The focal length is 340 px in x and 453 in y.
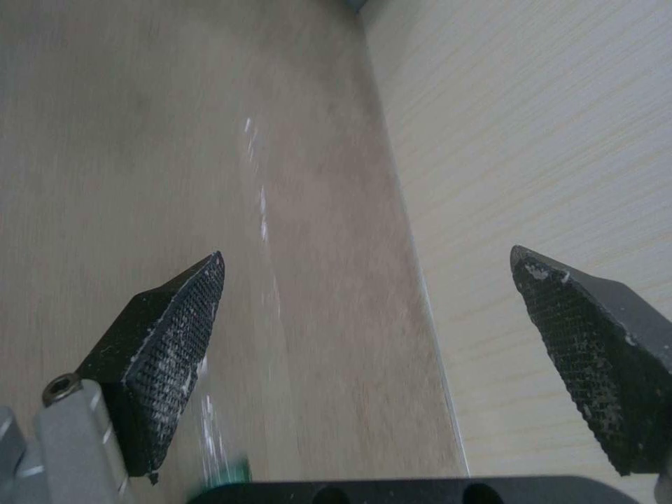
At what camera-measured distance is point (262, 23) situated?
0.612 metres

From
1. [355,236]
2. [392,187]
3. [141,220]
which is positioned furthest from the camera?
[392,187]

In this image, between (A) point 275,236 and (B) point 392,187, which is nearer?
(A) point 275,236

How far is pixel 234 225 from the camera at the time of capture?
1.474ft

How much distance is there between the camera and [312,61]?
2.289 feet

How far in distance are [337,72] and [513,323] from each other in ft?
1.751

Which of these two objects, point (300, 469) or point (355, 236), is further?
point (355, 236)

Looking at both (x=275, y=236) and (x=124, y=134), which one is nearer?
(x=124, y=134)

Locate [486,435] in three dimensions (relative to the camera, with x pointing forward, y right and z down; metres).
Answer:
(0.672, 0.295, 0.268)

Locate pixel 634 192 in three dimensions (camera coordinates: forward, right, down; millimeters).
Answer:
(527, 462, -72)

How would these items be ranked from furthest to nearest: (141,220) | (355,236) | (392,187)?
(392,187) → (355,236) → (141,220)

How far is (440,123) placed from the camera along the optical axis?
769 mm

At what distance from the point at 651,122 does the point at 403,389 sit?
0.501m

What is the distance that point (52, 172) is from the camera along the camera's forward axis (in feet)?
1.030

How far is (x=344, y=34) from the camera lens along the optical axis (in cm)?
83.6

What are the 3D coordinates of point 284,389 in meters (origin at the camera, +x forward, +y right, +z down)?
(0.437, -0.067, 0.130)

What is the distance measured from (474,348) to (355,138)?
412mm

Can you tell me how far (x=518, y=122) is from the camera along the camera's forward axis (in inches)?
25.58

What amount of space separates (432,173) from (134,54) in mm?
594

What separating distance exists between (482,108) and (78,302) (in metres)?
0.710

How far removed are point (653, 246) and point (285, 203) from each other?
0.557m

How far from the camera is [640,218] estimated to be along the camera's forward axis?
52.2 cm

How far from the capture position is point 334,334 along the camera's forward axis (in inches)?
20.91
